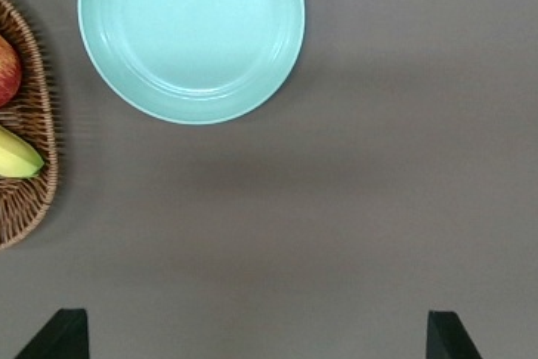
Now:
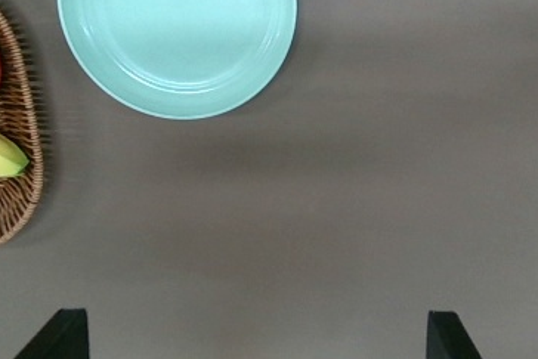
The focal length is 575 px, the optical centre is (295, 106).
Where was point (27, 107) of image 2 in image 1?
[44, 110]
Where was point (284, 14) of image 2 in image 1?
[292, 25]
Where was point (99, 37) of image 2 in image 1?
[116, 45]
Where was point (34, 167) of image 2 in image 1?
[49, 169]
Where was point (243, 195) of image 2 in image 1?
[249, 200]
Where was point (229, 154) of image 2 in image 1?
[237, 160]
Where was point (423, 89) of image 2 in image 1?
[424, 100]
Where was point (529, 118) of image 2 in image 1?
[526, 130]
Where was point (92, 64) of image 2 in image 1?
[108, 70]
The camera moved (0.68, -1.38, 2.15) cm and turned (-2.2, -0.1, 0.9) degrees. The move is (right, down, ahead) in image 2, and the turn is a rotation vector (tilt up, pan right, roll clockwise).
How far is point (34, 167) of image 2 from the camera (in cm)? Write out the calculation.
Same point in image 1: (49, 169)
Lens distortion: small
With the camera's turn undone = (49, 169) rotated by (2.2, 0.1, -0.9) degrees = (52, 151)
Shift in x = 52 - 34 = 18 px
Pixels from centre = 52 - 295 = -243 px
Depth = (focal length * move right - pixels from centre * move ahead) / shift = (575 * 0.68 - (-243) * 2.15) / 18 = (391 - (-522.45)) / 18 = 913.45 / 18 = 50.7 cm
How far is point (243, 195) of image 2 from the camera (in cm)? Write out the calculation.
Same point in image 1: (249, 200)
Lens distortion: small
With the camera's turn undone = (249, 200) rotated by (2.2, 0.1, -0.9) degrees = (252, 178)
Shift in y = 178 - 195 = -17 px
Pixels from centre = 178 - 106 = 72 px
Depth = (focal length * move down - pixels from centre * move ahead) / shift = (575 * (-1.38) - 72 * 2.15) / (-17) = (-793.5 - 154.8) / (-17) = -948.3 / (-17) = 55.8 cm
